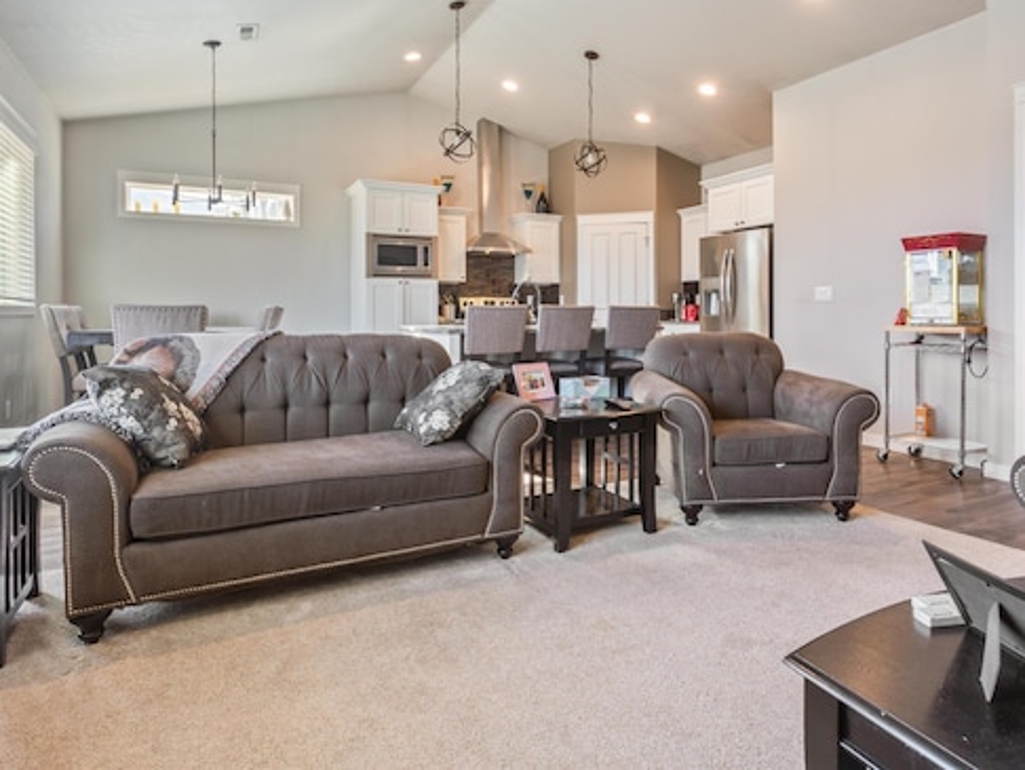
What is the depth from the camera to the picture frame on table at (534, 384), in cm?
336.9
